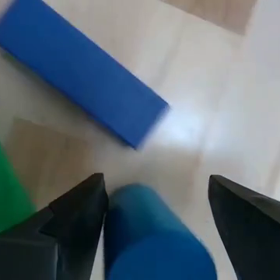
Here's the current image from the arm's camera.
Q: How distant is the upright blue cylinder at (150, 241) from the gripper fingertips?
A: About 1.9 in.
